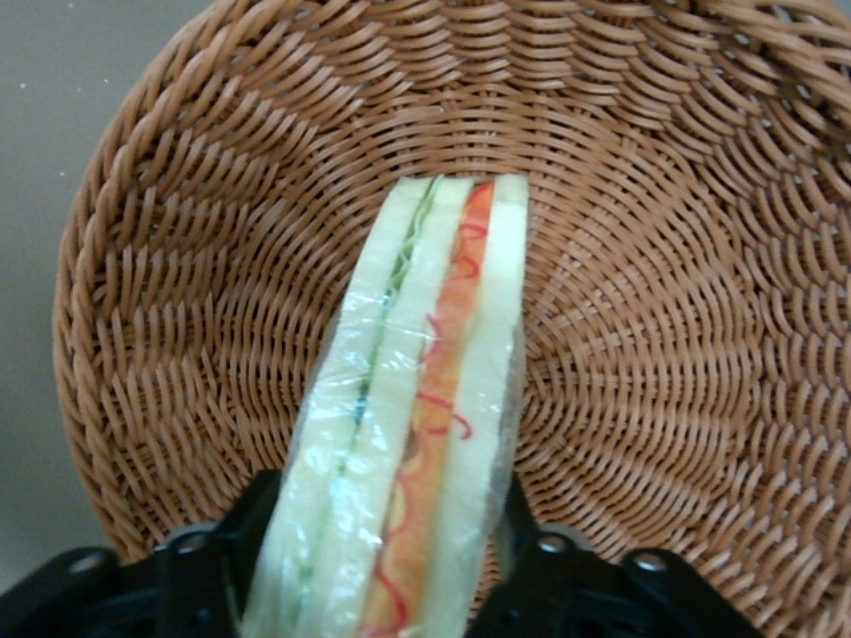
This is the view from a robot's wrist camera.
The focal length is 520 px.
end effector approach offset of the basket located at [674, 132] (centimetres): 3
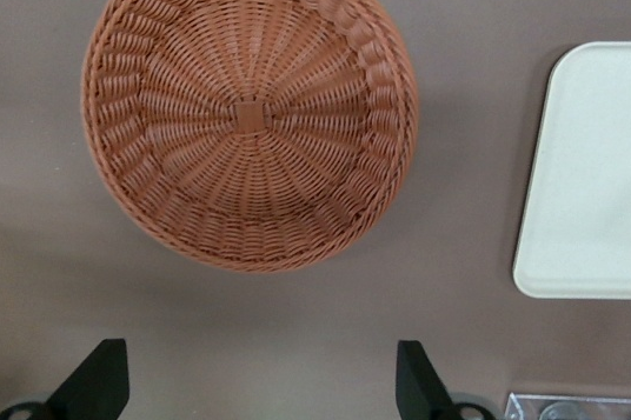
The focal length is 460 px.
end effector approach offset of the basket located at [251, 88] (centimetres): 28
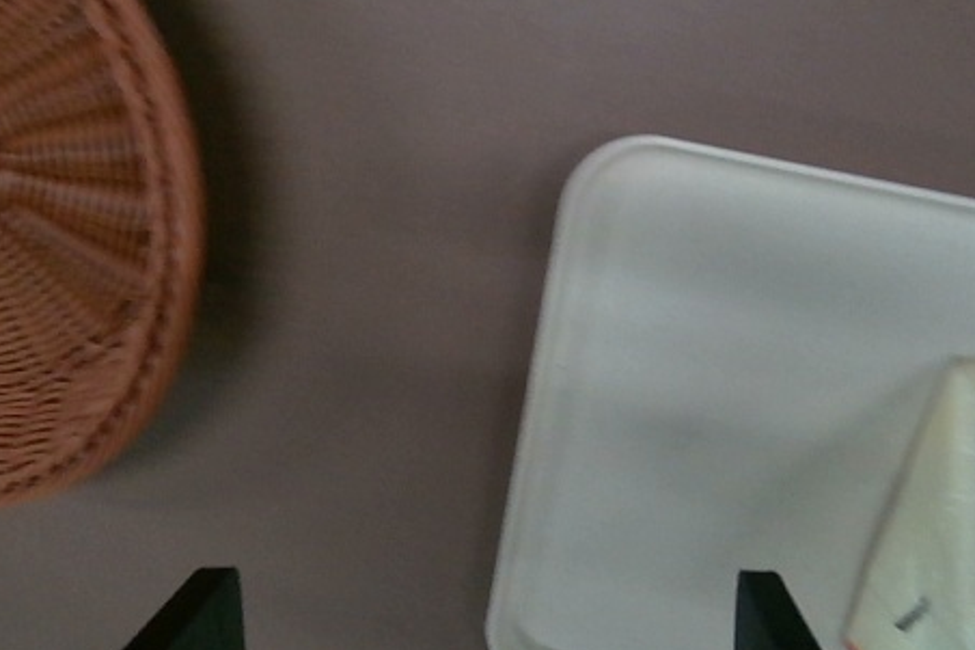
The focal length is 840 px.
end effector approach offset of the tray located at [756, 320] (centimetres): 18
